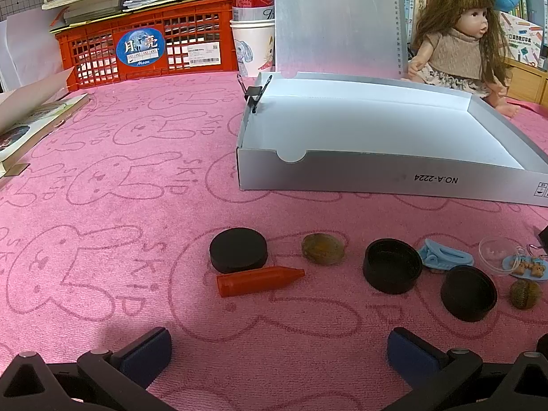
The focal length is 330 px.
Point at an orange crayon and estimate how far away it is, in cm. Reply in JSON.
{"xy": [259, 280], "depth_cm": 17.3}
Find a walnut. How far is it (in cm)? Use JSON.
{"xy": [525, 294], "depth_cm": 16.0}
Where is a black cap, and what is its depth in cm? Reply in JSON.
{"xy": [238, 251], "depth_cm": 18.9}
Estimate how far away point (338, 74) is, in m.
0.383
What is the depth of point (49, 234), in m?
0.211
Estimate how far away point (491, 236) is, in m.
0.210
